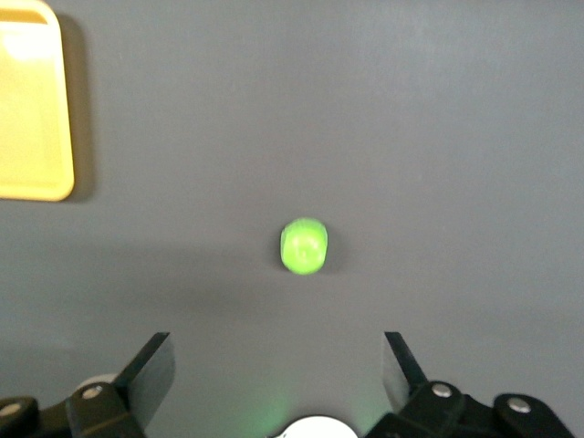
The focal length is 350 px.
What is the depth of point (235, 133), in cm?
50.9
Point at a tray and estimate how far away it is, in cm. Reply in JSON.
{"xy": [32, 109], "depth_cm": 50.8}
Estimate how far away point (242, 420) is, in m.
0.63
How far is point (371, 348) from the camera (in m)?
0.58
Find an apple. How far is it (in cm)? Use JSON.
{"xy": [304, 245], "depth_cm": 48.4}
